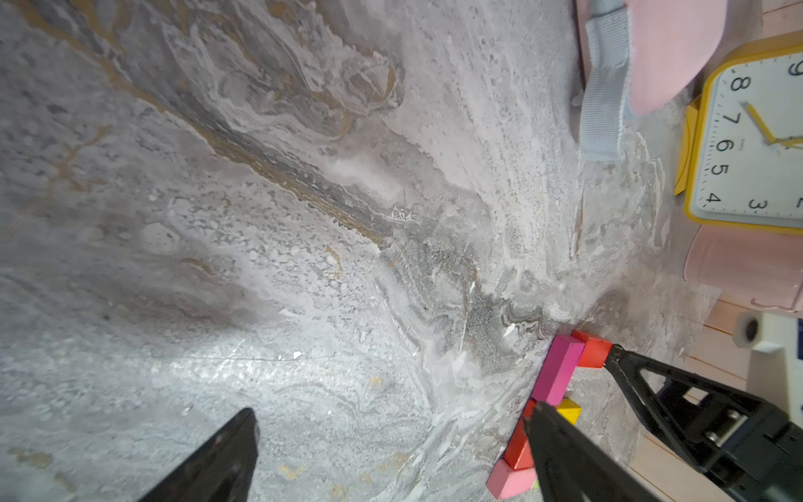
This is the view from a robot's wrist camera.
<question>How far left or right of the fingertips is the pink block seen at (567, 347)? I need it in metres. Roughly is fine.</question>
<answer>Right by 0.15 metres</answer>
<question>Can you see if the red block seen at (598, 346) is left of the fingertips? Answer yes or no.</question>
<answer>No</answer>
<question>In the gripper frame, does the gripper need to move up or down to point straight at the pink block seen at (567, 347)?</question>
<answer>Down</answer>
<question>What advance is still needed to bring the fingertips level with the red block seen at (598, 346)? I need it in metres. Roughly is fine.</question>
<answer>Around 0.14 metres</answer>
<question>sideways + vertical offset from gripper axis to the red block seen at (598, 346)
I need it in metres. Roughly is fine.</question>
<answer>Right by 0.20 metres and down by 0.11 metres</answer>
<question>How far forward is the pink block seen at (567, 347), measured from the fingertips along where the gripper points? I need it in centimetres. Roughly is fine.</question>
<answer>Around 12 centimetres</answer>
